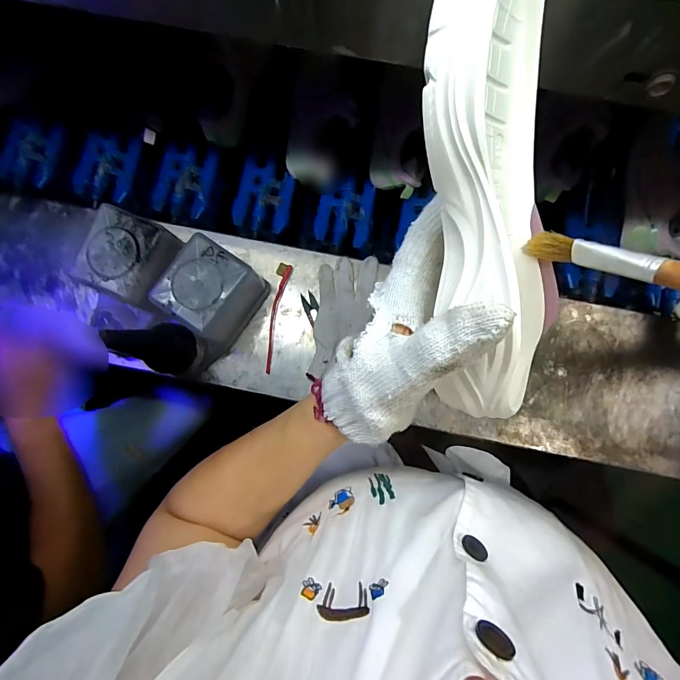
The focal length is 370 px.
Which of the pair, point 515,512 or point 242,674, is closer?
point 242,674

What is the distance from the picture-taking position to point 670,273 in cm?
15.6

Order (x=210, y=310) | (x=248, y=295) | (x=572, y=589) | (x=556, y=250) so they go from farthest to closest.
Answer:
(x=248, y=295) → (x=210, y=310) → (x=572, y=589) → (x=556, y=250)

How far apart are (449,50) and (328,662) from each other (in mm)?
261

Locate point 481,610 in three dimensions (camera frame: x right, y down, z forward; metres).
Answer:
(0.069, 0.132, 0.179)

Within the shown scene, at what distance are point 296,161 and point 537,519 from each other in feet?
1.994

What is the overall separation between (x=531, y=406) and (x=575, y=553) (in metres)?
0.338

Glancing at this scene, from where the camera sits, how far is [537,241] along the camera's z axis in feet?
0.680

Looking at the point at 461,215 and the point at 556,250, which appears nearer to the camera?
the point at 461,215

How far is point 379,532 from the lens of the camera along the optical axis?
0.234 meters

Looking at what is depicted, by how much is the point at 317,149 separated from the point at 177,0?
38.2 cm

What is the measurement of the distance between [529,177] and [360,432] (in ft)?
0.588

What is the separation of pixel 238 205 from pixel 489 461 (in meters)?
0.544

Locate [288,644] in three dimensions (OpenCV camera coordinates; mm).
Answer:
(-25, 145, 175)

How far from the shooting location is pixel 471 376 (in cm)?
18.7

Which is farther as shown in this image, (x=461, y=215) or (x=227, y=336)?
(x=227, y=336)

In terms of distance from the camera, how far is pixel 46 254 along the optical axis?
1.920 feet

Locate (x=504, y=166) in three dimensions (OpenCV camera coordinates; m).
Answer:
(0.092, -0.097, 0.205)

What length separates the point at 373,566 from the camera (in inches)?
8.34

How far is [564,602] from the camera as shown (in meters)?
0.216

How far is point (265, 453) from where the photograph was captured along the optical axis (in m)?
0.269

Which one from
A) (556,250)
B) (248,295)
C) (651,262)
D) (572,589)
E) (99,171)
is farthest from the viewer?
(99,171)

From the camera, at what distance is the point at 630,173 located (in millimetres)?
595
